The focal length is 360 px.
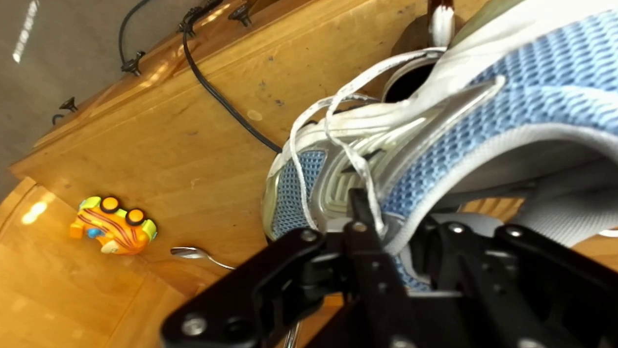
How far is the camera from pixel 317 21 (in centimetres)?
30.7

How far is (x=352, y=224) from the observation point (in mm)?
130

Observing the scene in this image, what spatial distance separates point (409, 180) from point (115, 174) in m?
0.521

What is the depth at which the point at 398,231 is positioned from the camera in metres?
0.137

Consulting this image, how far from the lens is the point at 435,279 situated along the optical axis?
111mm

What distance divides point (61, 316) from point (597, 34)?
2.494ft

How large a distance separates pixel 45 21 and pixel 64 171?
108.6 cm

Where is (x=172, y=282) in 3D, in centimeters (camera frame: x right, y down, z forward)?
(-28.8, 23.0, 76.4)

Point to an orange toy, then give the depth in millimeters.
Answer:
[117,226], 580 millimeters

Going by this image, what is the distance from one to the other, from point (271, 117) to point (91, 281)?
50.9cm

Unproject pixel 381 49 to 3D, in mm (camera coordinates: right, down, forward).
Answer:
(62, -107, 309)

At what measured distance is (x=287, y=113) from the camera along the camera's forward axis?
0.383m

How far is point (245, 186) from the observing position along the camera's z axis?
0.492 meters

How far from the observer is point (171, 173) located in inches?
20.05

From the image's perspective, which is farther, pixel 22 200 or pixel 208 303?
pixel 22 200

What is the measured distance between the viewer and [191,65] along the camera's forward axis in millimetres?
381

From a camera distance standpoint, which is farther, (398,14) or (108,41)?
(108,41)

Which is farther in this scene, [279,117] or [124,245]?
[124,245]
